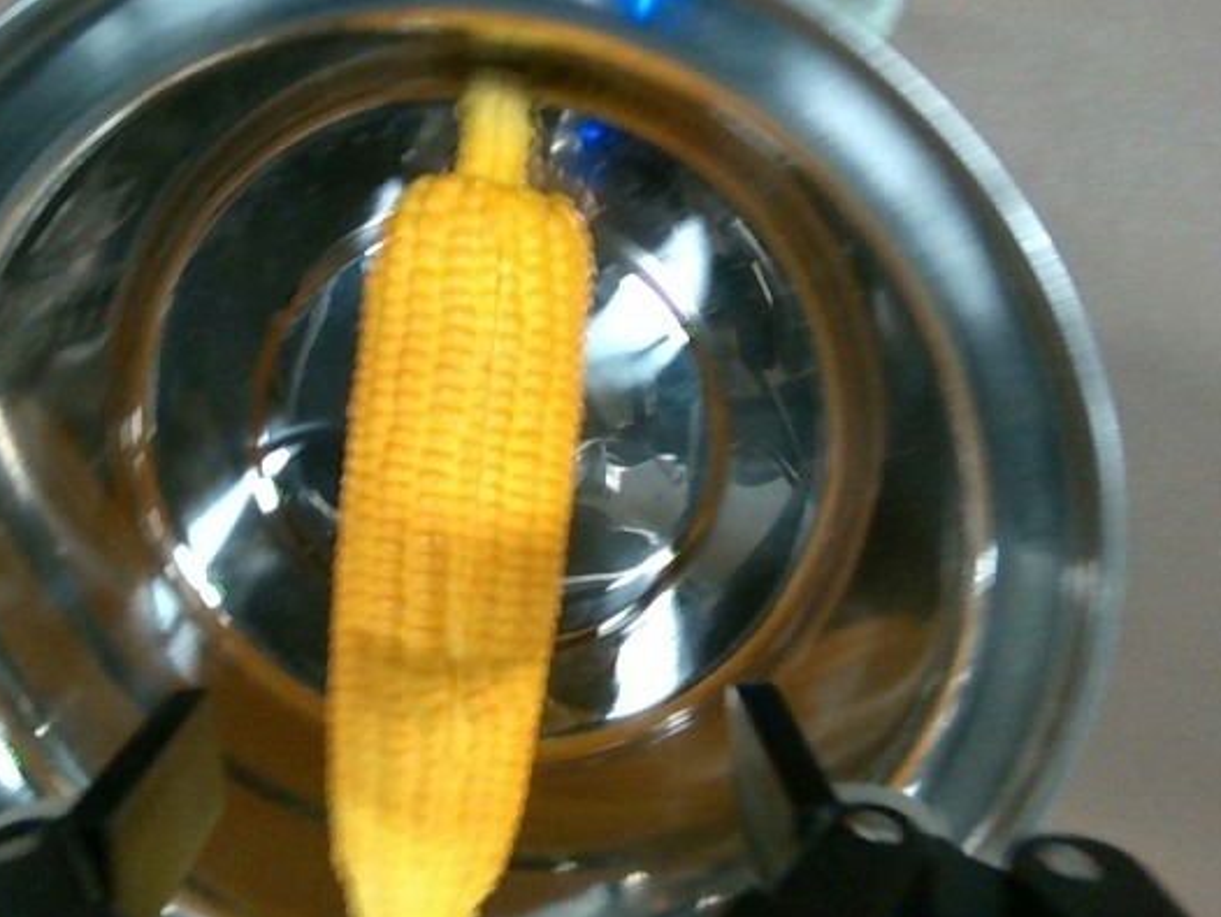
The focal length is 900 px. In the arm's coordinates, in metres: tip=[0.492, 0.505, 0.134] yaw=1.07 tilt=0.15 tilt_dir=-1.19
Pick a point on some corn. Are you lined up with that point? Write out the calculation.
Corn: pixel (460, 532)
Where the gripper would land: (496, 630)
Offset right in the image ≈ -0.007 m
Offset up in the image ≈ 0.021 m
Image right, in the arm's axes = (cos(yaw), sin(yaw)) = (cos(1.07), sin(1.07)) = (0.480, 0.877)
Image up, in the arm's axes = (-sin(yaw), cos(yaw)) = (-0.877, 0.480)
Move = offset right × image right + offset up × image up = -0.007 × (0.480, 0.877) + 0.021 × (-0.877, 0.480) = (-0.022, 0.004) m
Target = tip + move = (0.492, 0.505) + (-0.022, 0.004) = (0.470, 0.509) m
Distance to move = √((-0.022)² + 0.004²) = 0.022 m
Lined up (within 0.02 m)? 0.022 ≥ 0.02, so no
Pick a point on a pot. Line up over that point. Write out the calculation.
Pot: pixel (1055, 437)
Where the gripper would land: (496, 630)
Offset right in the image ≈ 0.106 m
Offset up in the image ≈ 0.044 m
Image right, in the arm's axes = (cos(yaw), sin(yaw)) = (cos(1.07), sin(1.07)) = (0.480, 0.877)
Image up, in the arm's axes = (-sin(yaw), cos(yaw)) = (-0.877, 0.480)
Move = offset right × image right + offset up × image up = 0.106 × (0.480, 0.877) + 0.044 × (-0.877, 0.480) = (0.012, 0.114) m
Target = tip + move = (0.492, 0.505) + (0.012, 0.114) = (0.504, 0.619) m
Distance to move = √(0.012² + 0.114²) = 0.115 m
Lined up to begin with (within 0.02 m)? 0.115 ≥ 0.02, so no
